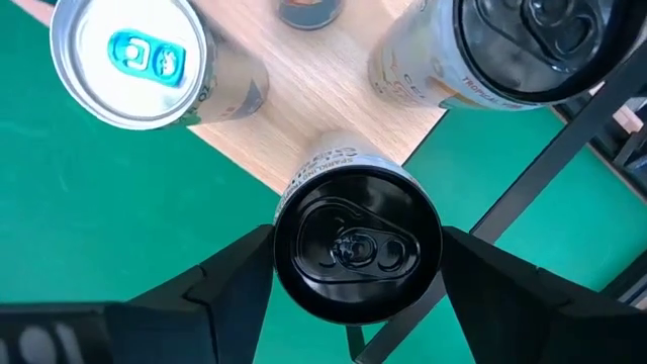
The arm must reach the blue-lidded can at (x=306, y=14), starting from the silver can at (x=154, y=70); which direction across the image is that, left or right?
Answer: Right
Coming at the silver can at (x=154, y=70) from the side opposite the gripper: is that from the right or left in the image?
Answer: Left
If depth is the z coordinate along the optical axis, pointing away from the lens, is the depth of the black lid at (x=358, y=244) higher than that of the blue-lidded can at (x=306, y=14)?
Answer: No
Counting pixel rows from the top of the image, which of the blue-lidded can at (x=306, y=14) or the silver can at (x=154, y=70) has the lower row index?
Answer: The blue-lidded can
